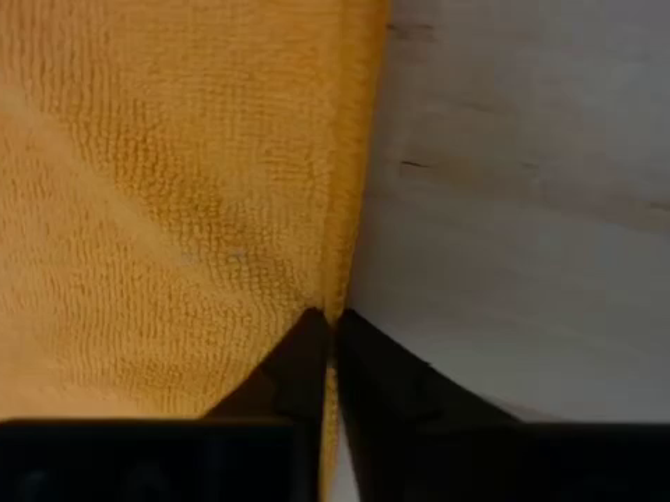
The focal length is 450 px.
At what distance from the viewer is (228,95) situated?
0.091 meters

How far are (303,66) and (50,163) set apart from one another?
0.066m

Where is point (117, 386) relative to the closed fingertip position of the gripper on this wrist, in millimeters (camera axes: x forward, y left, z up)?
(17, 64, -20)

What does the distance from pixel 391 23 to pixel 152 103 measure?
0.051m

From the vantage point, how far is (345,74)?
84mm

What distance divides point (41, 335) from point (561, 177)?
0.450 ft

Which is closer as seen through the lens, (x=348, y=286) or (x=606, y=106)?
(x=606, y=106)

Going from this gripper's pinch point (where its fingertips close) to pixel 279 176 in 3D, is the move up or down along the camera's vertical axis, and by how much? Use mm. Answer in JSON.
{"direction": "up", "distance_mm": 36}

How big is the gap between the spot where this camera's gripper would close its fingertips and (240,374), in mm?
29

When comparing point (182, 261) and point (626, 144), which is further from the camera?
point (182, 261)

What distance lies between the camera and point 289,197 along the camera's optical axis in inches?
3.81

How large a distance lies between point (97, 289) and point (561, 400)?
11.4 cm

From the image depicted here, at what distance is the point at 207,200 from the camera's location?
0.099 m

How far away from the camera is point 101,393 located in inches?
5.08

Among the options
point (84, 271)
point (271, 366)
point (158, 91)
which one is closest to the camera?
point (271, 366)

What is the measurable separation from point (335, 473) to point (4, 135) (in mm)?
119

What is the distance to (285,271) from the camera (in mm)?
103

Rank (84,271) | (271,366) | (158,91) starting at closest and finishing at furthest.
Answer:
(271,366)
(158,91)
(84,271)

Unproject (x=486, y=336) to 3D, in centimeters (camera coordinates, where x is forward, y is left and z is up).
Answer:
(9.6, -3.1, -1.8)

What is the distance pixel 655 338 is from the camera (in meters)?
0.089

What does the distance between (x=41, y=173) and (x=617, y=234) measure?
125 mm

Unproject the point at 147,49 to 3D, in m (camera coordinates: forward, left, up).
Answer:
(0.090, 0.039, 0.042)

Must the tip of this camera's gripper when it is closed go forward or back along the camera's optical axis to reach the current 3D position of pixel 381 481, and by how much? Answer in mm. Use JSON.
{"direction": "back", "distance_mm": 34}

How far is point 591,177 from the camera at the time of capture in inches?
3.19

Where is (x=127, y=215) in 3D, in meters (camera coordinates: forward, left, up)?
(0.104, 0.050, 0.008)

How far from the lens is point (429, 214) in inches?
3.50
